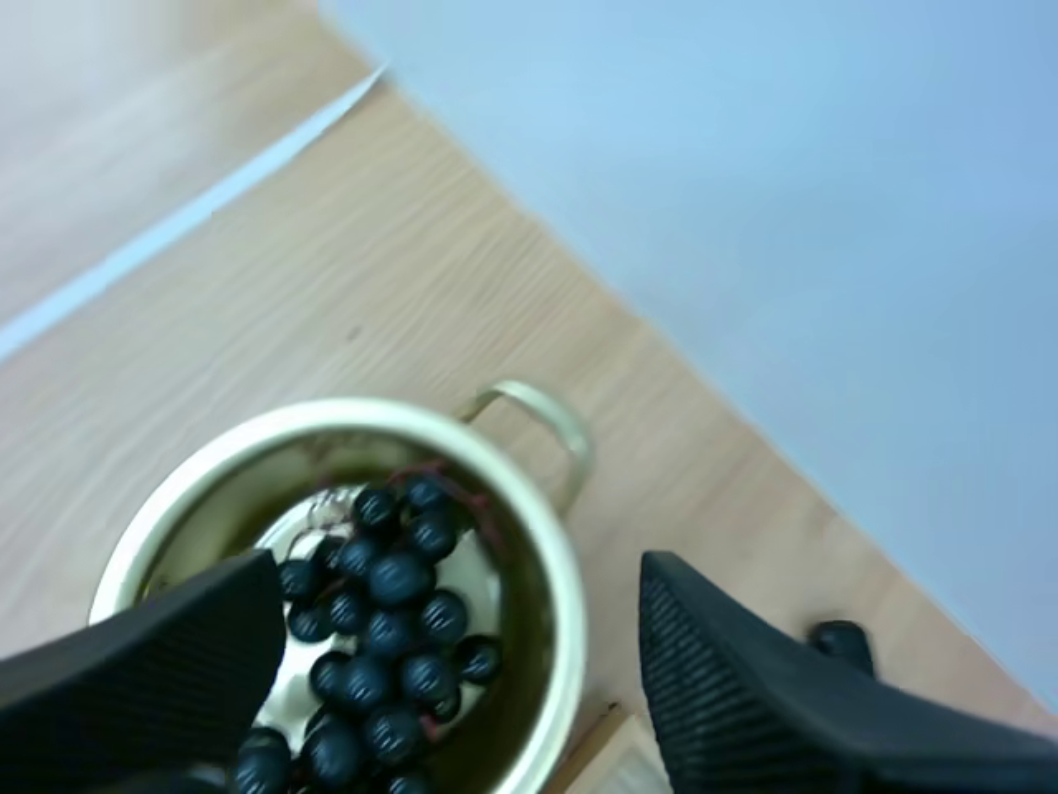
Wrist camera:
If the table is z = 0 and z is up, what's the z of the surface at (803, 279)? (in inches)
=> 4.2 inches
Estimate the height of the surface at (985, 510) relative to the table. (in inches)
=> 3.1 inches
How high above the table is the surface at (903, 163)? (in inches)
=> 6.8 inches
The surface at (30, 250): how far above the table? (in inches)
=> 0.0 inches
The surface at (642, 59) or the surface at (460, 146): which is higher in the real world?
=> the surface at (642, 59)
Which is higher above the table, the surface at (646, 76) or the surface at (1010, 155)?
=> the surface at (1010, 155)
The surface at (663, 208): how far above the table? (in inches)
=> 3.2 inches
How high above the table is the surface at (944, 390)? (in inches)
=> 4.5 inches
